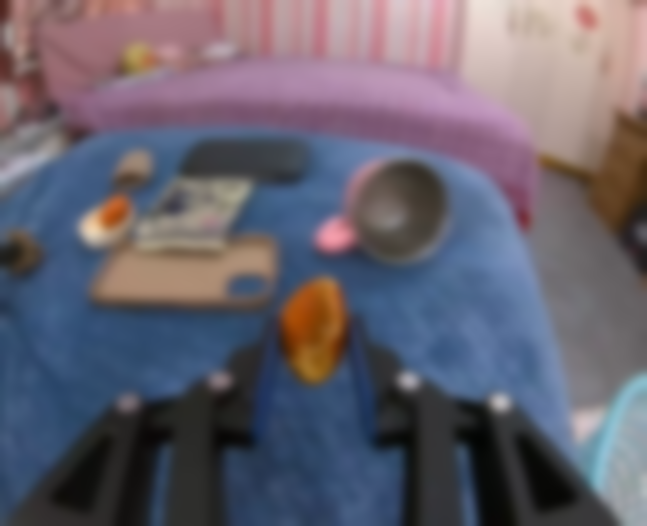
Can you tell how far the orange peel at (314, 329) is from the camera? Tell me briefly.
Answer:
Roughly 109 mm.
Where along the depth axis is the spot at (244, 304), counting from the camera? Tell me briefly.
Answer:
Somewhere near 197 mm.
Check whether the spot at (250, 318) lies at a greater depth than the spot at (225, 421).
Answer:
yes
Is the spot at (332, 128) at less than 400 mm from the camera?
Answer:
no
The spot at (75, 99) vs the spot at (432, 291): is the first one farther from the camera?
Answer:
yes
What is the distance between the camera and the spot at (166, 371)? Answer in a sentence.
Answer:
Its depth is about 159 mm.
